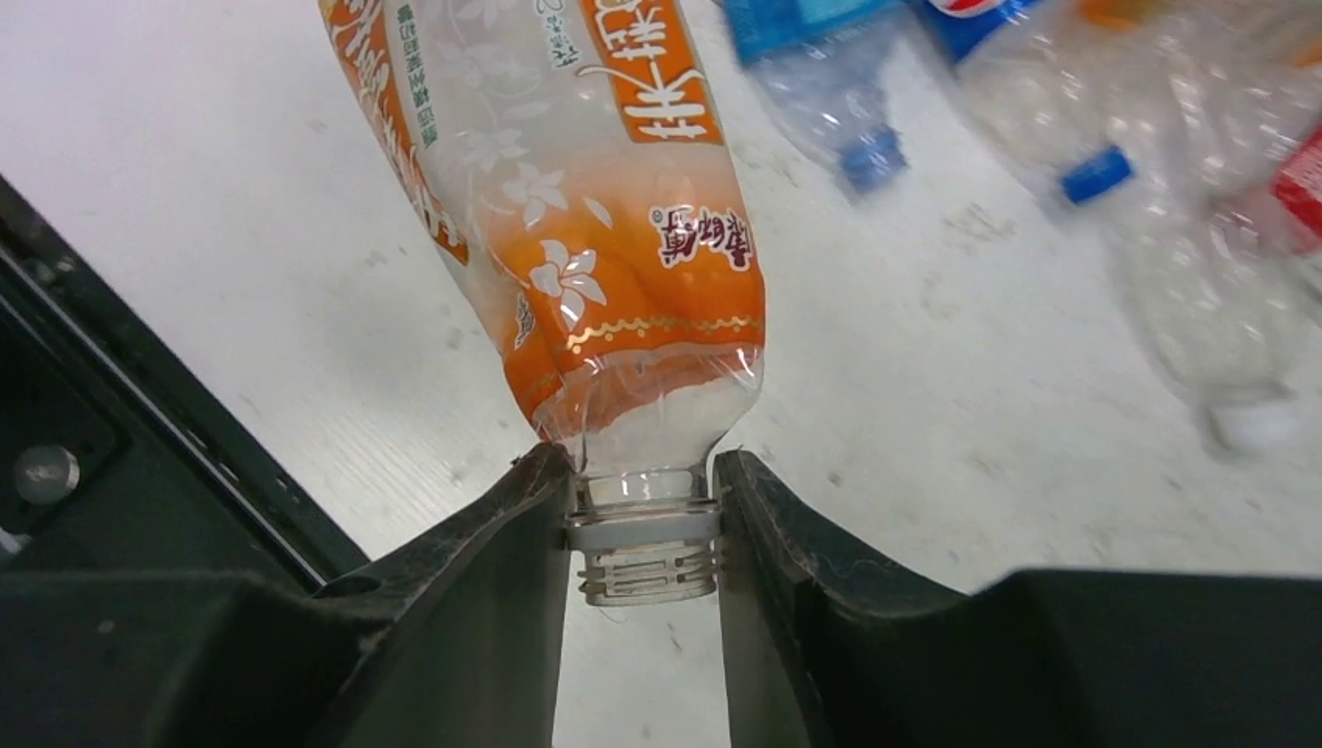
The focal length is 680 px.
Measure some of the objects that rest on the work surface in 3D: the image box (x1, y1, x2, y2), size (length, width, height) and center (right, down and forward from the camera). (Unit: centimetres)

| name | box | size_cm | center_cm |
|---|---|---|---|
| clear plastic bottle | [1094, 50, 1306, 455] | [19.5, 6.7, 4.1] | [28.1, -6.1, 34.5] |

